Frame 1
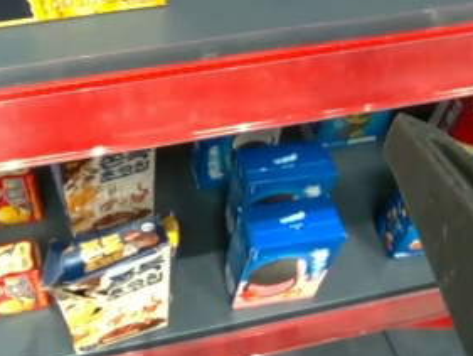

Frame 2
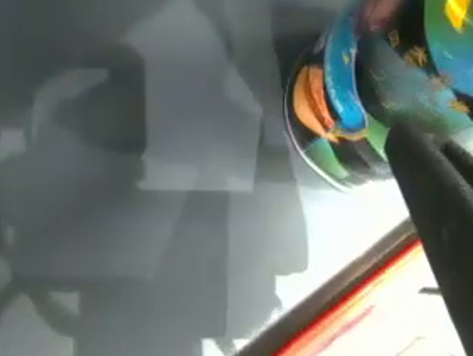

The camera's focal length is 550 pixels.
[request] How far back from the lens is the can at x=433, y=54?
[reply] 12.0 centimetres.
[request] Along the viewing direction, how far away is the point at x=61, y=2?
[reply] 20.6 centimetres.
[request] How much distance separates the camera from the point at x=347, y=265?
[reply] 20.3 centimetres.
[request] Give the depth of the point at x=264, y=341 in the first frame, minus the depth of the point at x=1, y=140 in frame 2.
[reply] 42.8 centimetres.
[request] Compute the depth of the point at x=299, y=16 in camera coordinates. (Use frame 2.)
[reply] 21.4 centimetres.
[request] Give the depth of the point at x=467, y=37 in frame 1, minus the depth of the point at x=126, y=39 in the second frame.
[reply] 9.7 centimetres.
